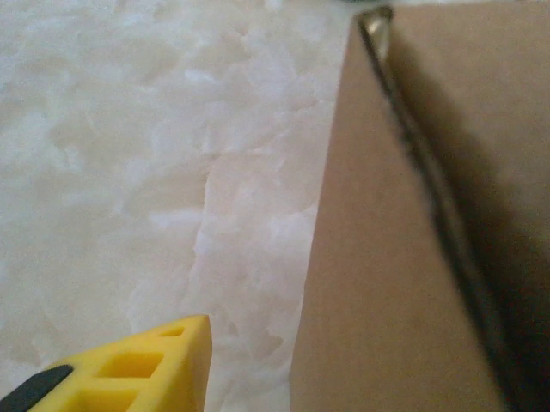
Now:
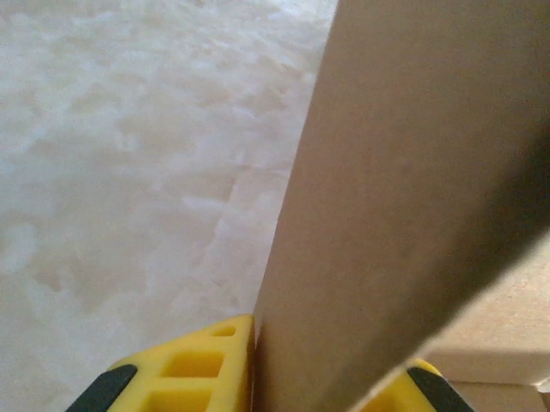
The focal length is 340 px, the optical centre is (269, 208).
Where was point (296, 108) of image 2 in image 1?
[265, 52]
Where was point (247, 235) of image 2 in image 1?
[233, 244]
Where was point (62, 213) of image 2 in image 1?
[17, 271]
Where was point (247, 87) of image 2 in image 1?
[198, 37]
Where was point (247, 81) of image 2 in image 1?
[197, 27]
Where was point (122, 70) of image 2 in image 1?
[35, 55]
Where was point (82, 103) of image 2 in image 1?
out of view
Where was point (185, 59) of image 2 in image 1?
[111, 15]
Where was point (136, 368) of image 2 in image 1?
on the gripper
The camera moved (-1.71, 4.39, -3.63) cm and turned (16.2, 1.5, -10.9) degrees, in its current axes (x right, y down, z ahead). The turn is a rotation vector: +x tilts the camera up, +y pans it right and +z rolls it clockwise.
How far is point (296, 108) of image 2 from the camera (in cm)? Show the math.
In image 1: (265, 52)
Lens distortion: small
Without the rotation = (265, 52) rotated by (-16.2, -1.5, 10.9) degrees = (275, 158)
Parallax in y = 158 - 108 = 50 px
Pixels from centre = 158 - 208 = -50 px
Depth = (focal length * move down - pixels from centre * move ahead) / parallax = (340 * 4.39 - (-50) * (-3.63)) / 50 = (1492.6 - 181.5) / 50 = 1311.1 / 50 = 26.2 cm
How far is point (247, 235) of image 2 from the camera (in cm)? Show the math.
In image 1: (233, 244)
Lens distortion: small
Without the rotation = (233, 244) rotated by (-16.2, -1.5, 10.9) degrees = (205, 338)
Parallax in y = 338 - 235 = 103 px
Pixels from centre = 338 - 208 = 130 px
Depth = (focal length * move down - pixels from centre * move ahead) / parallax = (340 * 4.39 - 130 * (-3.63)) / 103 = (1492.6 - (-471.9)) / 103 = 1964.5 / 103 = 19.1 cm
